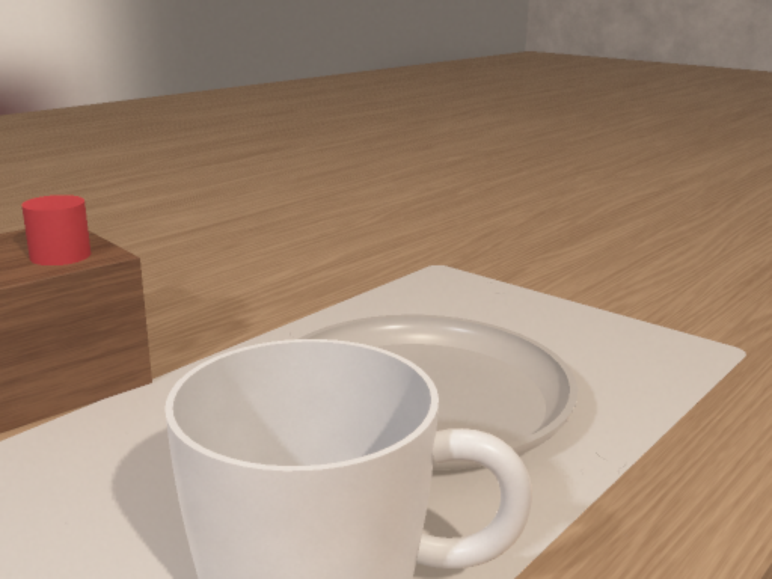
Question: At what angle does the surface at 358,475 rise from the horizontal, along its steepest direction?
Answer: About 89 degrees.

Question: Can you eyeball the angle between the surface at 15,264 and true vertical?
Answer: About 90 degrees.

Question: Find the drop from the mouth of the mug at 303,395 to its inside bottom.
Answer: About 6.6 cm.

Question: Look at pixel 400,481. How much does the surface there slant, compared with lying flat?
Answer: About 87 degrees.

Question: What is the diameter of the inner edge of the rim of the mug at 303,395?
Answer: About 8.1 cm.

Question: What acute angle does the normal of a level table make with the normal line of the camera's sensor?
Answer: About 69 degrees.

